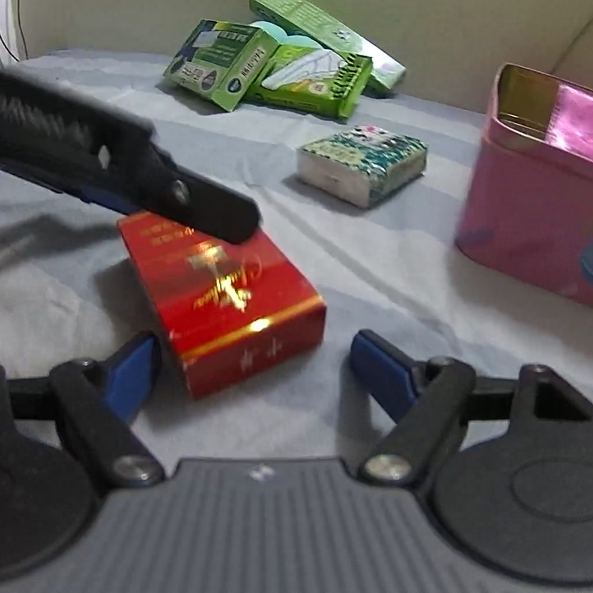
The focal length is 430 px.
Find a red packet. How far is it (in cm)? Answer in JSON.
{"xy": [236, 310], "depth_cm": 14.7}
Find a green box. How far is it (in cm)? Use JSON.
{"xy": [220, 60], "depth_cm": 38.7}
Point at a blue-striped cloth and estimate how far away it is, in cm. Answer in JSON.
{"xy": [40, 286], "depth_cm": 21.8}
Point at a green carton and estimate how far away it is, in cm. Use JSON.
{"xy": [319, 81], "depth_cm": 38.0}
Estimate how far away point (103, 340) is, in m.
0.19
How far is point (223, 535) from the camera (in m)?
0.05
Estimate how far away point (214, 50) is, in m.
0.40
